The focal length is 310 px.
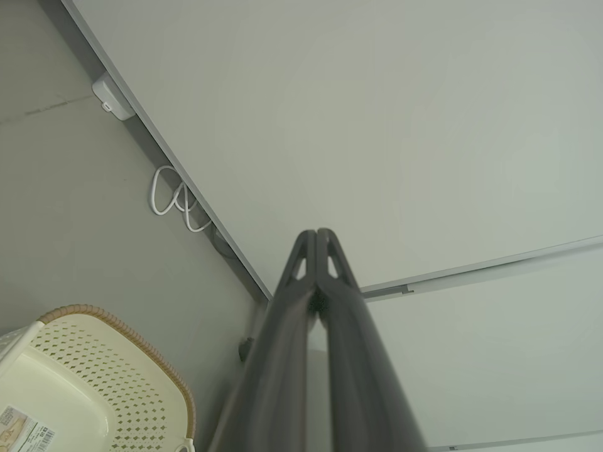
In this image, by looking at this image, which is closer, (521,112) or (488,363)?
(521,112)

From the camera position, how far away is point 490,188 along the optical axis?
68.6cm

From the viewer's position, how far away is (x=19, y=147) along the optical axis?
51.0cm

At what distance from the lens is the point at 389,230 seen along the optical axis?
2.605ft

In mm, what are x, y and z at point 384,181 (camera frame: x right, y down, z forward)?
(199, -107, 712)

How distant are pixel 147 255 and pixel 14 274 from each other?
0.249 metres

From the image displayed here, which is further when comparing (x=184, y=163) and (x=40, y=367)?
(x=184, y=163)

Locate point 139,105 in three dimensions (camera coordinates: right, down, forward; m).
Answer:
(-0.352, -0.264, 0.678)

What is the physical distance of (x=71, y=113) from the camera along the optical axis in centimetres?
61.2

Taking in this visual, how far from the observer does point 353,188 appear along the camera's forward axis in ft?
2.409

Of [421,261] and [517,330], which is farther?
[517,330]

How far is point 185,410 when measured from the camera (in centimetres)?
49.3

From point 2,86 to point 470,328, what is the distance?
1.264 meters

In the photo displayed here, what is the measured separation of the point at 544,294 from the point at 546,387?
0.522 metres

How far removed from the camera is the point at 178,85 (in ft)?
2.101

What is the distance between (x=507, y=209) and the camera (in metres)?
0.713

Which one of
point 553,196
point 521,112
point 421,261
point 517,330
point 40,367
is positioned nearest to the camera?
point 40,367

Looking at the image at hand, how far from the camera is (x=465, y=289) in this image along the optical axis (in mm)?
869

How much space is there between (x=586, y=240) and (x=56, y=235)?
46.13 inches

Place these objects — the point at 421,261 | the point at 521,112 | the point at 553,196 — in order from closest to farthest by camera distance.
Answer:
1. the point at 521,112
2. the point at 553,196
3. the point at 421,261

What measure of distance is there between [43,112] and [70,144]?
0.216 feet

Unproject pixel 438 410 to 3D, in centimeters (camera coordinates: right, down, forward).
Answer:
(57.9, 78.3, 125.7)

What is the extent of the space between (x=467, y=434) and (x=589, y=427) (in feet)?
1.714
